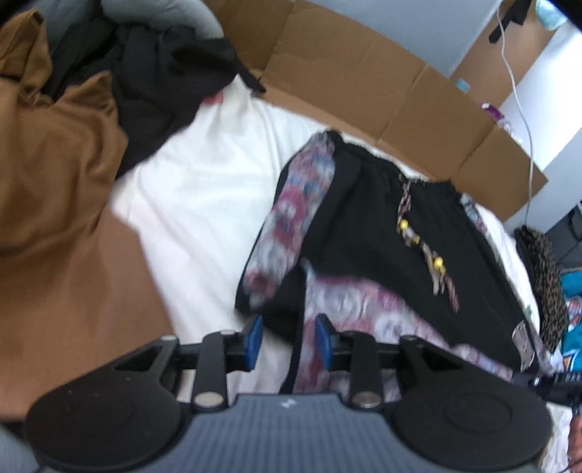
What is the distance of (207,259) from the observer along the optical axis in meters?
0.207

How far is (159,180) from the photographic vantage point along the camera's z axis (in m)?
0.223

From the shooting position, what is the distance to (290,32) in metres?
0.404

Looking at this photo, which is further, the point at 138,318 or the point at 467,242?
the point at 467,242

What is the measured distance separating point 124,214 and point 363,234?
0.776ft

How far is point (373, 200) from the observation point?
0.318 meters

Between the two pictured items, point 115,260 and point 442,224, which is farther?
point 442,224

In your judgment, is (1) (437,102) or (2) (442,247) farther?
(1) (437,102)

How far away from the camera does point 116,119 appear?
192mm

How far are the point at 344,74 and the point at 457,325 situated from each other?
499 mm

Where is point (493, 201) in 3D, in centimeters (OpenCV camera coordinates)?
(54.0, -14.0, 55.6)

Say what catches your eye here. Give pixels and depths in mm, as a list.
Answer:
- cardboard [364,84]: 462 mm
- white bed sheet [204,189]: 240 mm

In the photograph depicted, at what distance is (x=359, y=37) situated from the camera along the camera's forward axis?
387 millimetres

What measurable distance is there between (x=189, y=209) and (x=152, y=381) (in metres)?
0.186

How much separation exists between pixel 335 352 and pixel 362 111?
0.553m

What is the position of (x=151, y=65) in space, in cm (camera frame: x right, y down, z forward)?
(-14.5, -19.6, 20.0)

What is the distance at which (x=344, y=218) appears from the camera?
0.284 meters

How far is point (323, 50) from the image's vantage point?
0.425m
